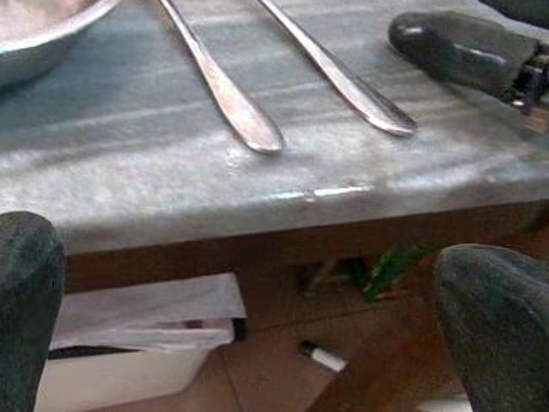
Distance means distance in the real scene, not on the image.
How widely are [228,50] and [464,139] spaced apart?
0.317 feet

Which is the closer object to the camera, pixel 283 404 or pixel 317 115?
pixel 317 115

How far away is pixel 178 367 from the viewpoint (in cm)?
78.2

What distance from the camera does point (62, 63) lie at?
0.193 m

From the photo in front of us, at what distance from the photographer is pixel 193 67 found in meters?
0.212

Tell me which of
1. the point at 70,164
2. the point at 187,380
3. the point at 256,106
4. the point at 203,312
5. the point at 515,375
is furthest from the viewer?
the point at 187,380

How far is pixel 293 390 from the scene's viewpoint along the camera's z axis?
3.100ft

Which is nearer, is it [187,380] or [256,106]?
[256,106]

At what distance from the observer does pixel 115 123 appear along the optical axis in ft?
0.594

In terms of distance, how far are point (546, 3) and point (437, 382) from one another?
326mm

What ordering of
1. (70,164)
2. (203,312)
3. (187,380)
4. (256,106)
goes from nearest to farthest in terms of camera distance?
(70,164), (256,106), (203,312), (187,380)

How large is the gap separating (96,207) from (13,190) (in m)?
0.023

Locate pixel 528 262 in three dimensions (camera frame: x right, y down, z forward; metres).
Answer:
(0.038, 0.009, 0.090)

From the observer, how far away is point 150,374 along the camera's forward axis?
2.523 ft

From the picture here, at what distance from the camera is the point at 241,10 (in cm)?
24.9

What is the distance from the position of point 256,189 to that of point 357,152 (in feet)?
0.145

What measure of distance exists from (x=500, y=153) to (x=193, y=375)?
27.47 inches

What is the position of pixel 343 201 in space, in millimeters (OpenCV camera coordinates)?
(23, -1, 196)

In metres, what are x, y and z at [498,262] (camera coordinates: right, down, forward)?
(0.033, 0.009, 0.090)

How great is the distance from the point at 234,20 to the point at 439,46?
8.6 cm

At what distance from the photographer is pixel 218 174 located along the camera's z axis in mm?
180

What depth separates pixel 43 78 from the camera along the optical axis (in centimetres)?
18.5

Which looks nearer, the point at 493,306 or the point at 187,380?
the point at 493,306
